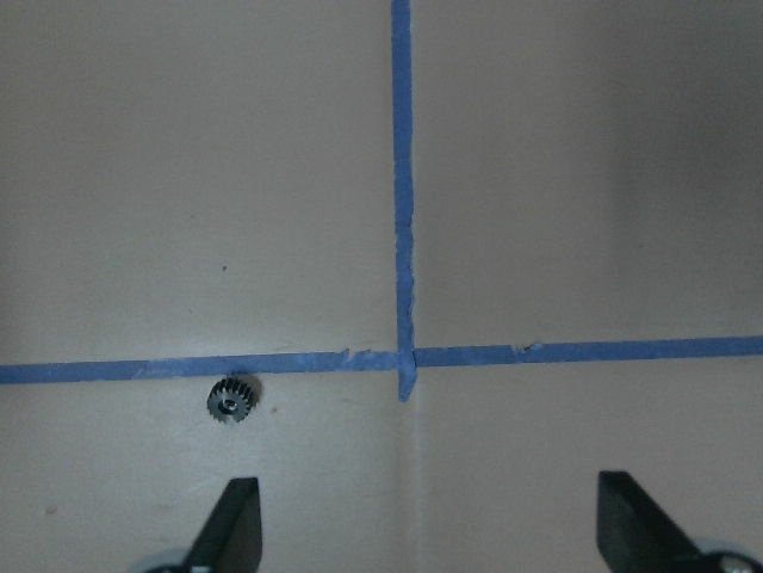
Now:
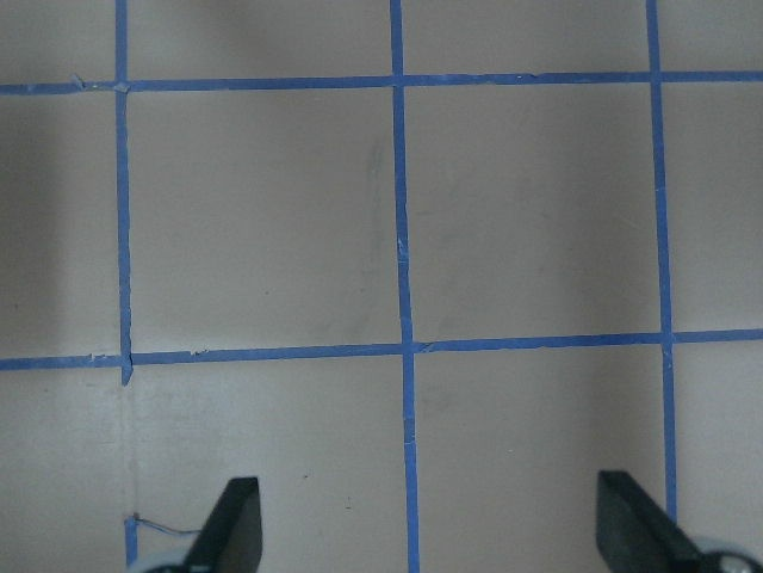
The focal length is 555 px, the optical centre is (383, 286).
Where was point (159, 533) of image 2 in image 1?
out of view
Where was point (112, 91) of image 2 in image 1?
out of view
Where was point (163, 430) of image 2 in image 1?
[318, 463]
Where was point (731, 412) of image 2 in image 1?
out of view
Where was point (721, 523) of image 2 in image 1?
out of view
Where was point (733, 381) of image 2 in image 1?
out of view
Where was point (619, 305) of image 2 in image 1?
out of view
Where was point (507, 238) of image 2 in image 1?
out of view
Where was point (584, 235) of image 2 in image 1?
out of view
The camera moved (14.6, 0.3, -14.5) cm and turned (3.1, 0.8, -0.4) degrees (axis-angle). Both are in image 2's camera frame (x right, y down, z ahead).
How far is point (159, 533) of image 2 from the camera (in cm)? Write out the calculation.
Match in image 1: out of view, so can't triangulate
Depth by eye ≈ 48.5 cm
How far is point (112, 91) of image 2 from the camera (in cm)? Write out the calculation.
Match in image 1: out of view, so can't triangulate
Depth by eye ≈ 48.3 cm
